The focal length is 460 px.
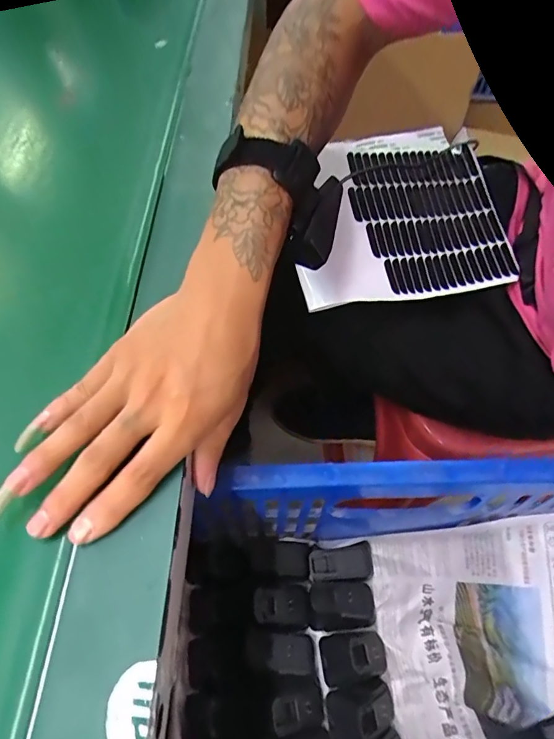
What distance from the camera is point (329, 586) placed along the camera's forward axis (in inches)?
18.54

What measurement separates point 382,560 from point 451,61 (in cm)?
93.0

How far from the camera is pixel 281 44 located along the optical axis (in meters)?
0.311

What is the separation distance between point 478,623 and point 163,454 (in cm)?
38.4

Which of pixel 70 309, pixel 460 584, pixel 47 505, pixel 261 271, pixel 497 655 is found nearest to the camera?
pixel 47 505

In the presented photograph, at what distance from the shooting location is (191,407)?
0.865 ft

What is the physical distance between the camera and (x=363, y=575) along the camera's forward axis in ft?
1.586

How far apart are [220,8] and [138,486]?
590 millimetres

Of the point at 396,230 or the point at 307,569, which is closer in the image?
the point at 396,230

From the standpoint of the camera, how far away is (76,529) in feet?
0.795

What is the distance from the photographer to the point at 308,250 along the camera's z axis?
342mm

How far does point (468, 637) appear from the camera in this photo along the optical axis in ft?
1.421

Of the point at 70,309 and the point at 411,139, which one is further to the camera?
the point at 70,309

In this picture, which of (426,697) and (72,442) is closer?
(72,442)

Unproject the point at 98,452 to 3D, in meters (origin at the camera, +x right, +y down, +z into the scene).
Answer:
(-0.098, 0.046, 0.252)

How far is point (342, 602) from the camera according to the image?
1.502 ft

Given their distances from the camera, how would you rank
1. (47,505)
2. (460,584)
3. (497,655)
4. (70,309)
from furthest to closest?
(70,309) > (460,584) > (497,655) > (47,505)

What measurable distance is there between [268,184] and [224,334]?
104 millimetres

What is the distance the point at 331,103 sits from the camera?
319mm

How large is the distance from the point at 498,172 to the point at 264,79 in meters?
0.339

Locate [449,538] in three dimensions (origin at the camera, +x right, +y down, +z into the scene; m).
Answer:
(0.185, 0.181, 0.491)

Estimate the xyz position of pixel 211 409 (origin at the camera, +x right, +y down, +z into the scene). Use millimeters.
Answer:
(-39, 23, 268)

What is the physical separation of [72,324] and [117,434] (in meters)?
1.030
